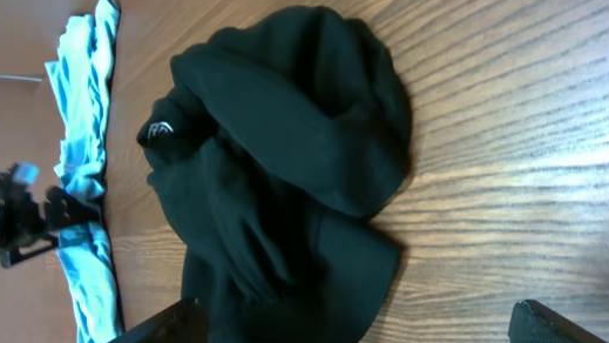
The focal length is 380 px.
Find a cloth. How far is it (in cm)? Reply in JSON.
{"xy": [273, 135], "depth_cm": 22.0}
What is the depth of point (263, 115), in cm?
22.2
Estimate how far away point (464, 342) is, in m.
0.226
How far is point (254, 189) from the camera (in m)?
0.238
